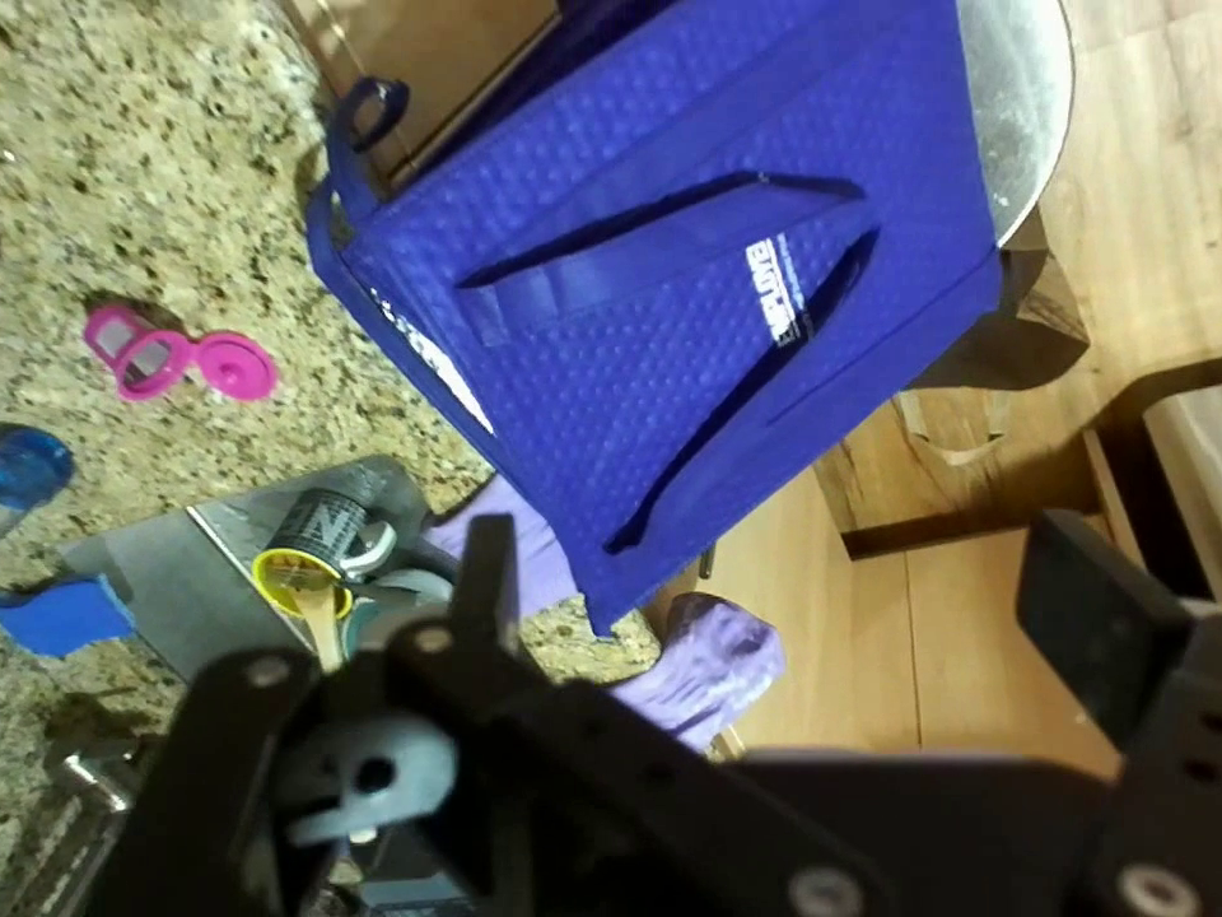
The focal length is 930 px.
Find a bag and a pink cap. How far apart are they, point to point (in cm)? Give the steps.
Bag: pixel (676, 265), depth ~ 46.7 cm
Pink cap: pixel (234, 364), depth ~ 61.4 cm
Offset across the image ~ 28.1 cm
Depth offset = 61.4 - 46.7 = 14.7 cm
Total distance = sqrt(offset across the image**2 + depth offset**2) = sqrt(28.1**2 + 14.7**2) = 31.7 cm
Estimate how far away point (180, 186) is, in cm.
54.2
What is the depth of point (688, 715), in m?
0.732
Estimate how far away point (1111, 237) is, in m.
1.236
